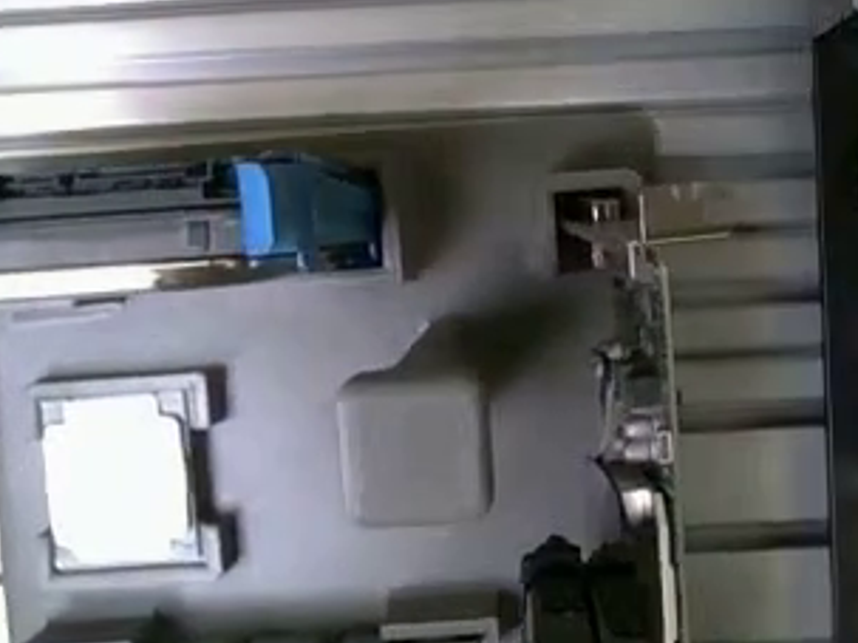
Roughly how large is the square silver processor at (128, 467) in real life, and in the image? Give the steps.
Real size ≈ 5.8 cm
Edges: (121, 377), (136, 566)
Apparent size = √((136 - 121)² + (566 - 377)²) = 190 px
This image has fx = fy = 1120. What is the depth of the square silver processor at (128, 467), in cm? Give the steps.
Depth = focal length · real size / apparent size = 1120 · 5.8 / 190 = 34.2 cm
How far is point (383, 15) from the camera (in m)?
0.36
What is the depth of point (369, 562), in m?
0.35
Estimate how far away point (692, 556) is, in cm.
35.9
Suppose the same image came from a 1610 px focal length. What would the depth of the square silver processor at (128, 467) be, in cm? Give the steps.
Depth = focal length · real size / apparent size = 1610 · 5.8 / 190 = 49.1 cm
